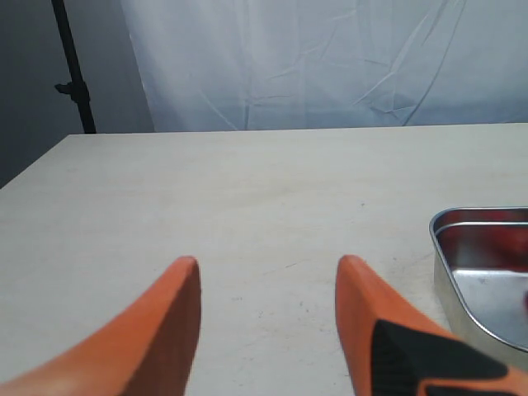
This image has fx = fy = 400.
whats the distance gripper tips -> the box at x=437, y=239
(Unit: centimeters) Format: JSON Answer: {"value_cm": 28.7}
